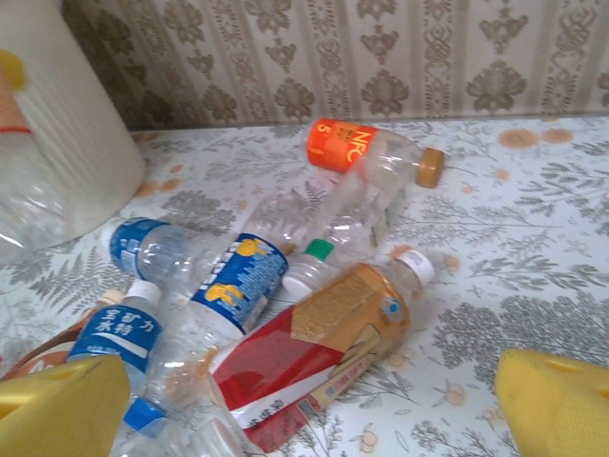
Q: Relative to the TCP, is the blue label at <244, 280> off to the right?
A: No
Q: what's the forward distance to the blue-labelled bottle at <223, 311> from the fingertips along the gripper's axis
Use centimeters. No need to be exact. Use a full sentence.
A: In the gripper's forward direction, the gap from the tips to the blue-labelled bottle at <223, 311> measures 17 centimeters.
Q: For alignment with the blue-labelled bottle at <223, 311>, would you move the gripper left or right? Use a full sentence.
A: To reach the blue-labelled bottle at <223, 311>, the hand has to go left.
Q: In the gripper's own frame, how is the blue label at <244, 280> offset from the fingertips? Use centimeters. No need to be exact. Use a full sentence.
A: The hand-frame displacement from the fingertips to the blue label at <244, 280> is 5 centimeters left, 10 centimeters down and 19 centimeters forward.
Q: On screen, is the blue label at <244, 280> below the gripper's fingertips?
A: No.
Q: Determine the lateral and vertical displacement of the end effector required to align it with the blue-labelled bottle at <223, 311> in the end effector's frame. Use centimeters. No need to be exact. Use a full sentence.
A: The alignment correction needed for the blue-labelled bottle at <223, 311> in the gripper frame is 7 centimeters left and 11 centimeters down.
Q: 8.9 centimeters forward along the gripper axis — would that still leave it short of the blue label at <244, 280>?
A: Yes
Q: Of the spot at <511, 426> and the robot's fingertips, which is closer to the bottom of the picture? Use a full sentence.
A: The spot at <511, 426> is closer to the bottom edge than the robot's fingertips.
